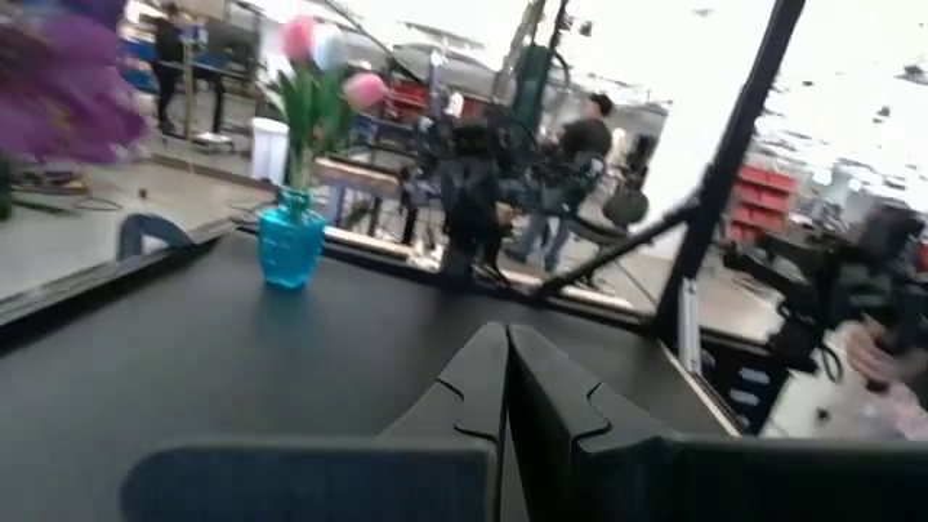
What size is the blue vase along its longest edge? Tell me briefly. 5.1 inches, roughly.
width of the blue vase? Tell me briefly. Approximately 3.2 inches.
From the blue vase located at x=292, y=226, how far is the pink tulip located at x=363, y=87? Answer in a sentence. I get 8.1 inches.
